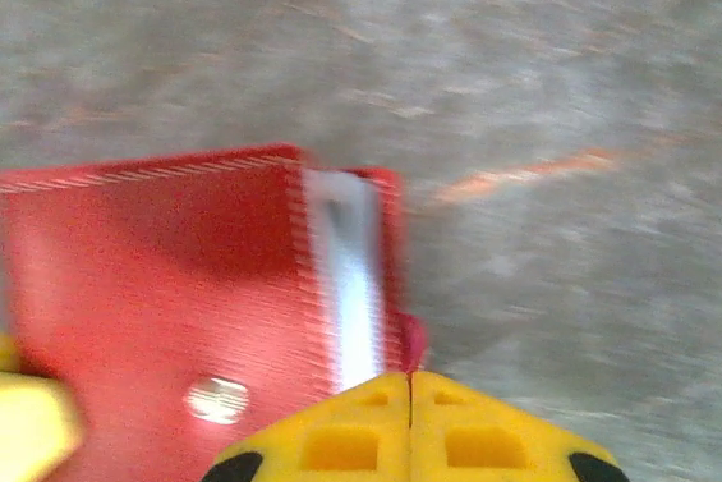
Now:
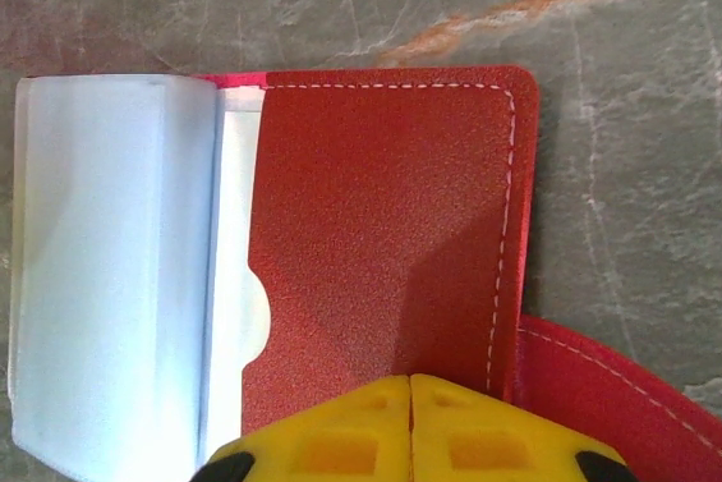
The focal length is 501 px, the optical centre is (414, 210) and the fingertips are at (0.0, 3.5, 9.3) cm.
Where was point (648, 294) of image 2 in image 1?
[613, 346]
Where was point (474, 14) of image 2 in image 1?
[499, 170]
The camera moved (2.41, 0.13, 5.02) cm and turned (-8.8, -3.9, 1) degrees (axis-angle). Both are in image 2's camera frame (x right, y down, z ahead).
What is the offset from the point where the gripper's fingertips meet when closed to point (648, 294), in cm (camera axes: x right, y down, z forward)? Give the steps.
In image 1: (613, 346)
Lens distortion: small
Without the rotation = (613, 346) rotated by (8.8, 3.9, -1) degrees = (649, 265)
Parallax in y = 265 - 294 = -29 px
Pixels from centre = 265 - 210 = 55 px
Depth = (focal length * move down - pixels from centre * move ahead) / parallax = (501 * 0.13 - 55 * 5.02) / (-29) = (65.13 - 276.1) / (-29) = -210.97 / (-29) = 7.3 cm
Right of the camera = (x - centre x) * depth / focal length = (648 - 414) * 7.3 / 501 = 3.4 cm
Down from the camera = (y - centre y) * depth / focal length = (294 - 210) * 7.3 / 501 = 1.2 cm
Offset = (right, down, depth) - fingertips = (3.4, 1.2, 7.3) - (0.0, 3.5, 9.3) = (3.4, -2.3, -2.0) cm
Between the fingers? no
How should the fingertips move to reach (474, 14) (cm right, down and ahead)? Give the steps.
In image 1: (499, 170)
Lens distortion: small
Without the rotation = (499, 170) rotated by (8.8, 3.9, -1) degrees = (536, 88)
Parallax in y = 88 - 14 = 74 px
Pixels from centre = 88 - 210 = -122 px
Depth = (focal length * move down - pixels from centre * move ahead) / parallax = (501 * 0.13 - (-122) * 5.02) / 74 = (65.13 - (-612.44)) / 74 = 677.57 / 74 = 9.2 cm
Right of the camera = (x - centre x) * depth / focal length = (474 - 414) * 9.2 / 501 = 1.1 cm
Down from the camera = (y - centre y) * depth / focal length = (14 - 210) * 9.2 / 501 = -3.6 cm
Offset = (right, down, depth) - fingertips = (1.1, -3.6, 9.2) - (0.0, 3.5, 9.3) = (1.1, -7.1, -0.1) cm
Between the fingers? no
